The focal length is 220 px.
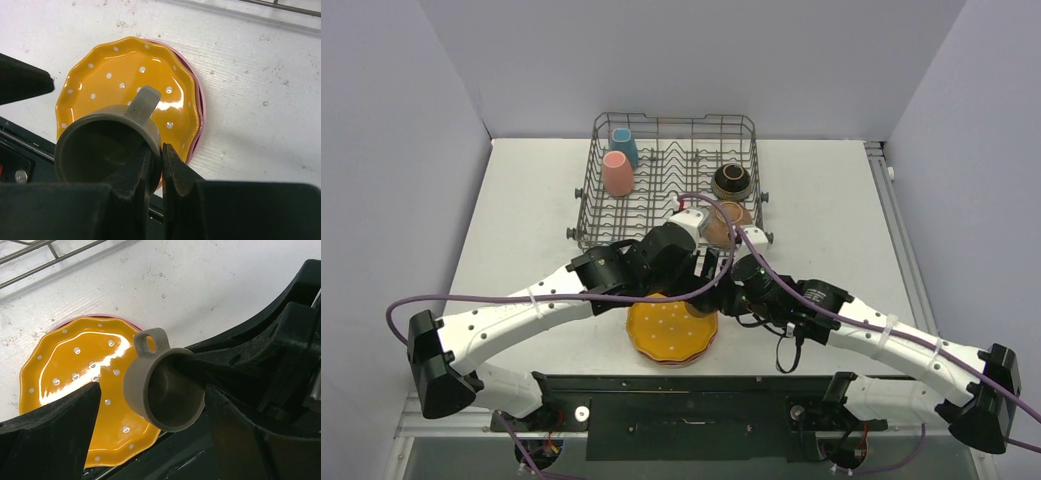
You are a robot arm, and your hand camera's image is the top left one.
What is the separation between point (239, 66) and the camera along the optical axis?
0.28m

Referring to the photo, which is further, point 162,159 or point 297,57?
point 297,57

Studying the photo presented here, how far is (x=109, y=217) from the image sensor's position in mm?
41

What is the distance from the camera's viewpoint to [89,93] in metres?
0.30

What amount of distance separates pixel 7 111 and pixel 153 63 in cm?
33.0

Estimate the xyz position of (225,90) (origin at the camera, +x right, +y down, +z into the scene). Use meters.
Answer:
(0.085, -0.039, 0.288)

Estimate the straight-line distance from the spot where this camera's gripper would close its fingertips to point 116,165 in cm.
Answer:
3.8

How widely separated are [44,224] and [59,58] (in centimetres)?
39.8

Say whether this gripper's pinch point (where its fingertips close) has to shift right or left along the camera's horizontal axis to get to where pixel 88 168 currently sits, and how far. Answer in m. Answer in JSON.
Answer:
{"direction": "left", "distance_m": 0.048}

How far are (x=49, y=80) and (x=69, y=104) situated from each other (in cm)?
18.3

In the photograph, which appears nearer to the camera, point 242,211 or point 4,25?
point 242,211

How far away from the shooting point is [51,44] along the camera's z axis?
14.92 inches

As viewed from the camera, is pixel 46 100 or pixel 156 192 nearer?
pixel 156 192

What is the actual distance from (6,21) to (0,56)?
0.40 meters

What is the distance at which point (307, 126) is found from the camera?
25.9 centimetres

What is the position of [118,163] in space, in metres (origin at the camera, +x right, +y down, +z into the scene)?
(-0.032, 0.033, 0.166)

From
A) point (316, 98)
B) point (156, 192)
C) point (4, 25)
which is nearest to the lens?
point (316, 98)

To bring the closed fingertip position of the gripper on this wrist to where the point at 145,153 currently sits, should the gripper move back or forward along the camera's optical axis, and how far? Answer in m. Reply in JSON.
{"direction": "back", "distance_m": 0.030}

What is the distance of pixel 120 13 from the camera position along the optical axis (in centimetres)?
33.3

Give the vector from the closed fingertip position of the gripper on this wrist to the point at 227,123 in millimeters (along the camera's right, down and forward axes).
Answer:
(92, -14, 139)

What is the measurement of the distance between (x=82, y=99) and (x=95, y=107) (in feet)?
0.08

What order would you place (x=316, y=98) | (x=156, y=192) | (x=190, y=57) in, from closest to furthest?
(x=316, y=98) < (x=190, y=57) < (x=156, y=192)

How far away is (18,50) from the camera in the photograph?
405 mm

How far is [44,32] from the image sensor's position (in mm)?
382

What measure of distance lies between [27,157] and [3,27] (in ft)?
0.84

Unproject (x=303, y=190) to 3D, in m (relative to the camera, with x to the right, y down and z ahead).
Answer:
(0.022, 0.011, 0.033)

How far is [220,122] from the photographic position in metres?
0.29
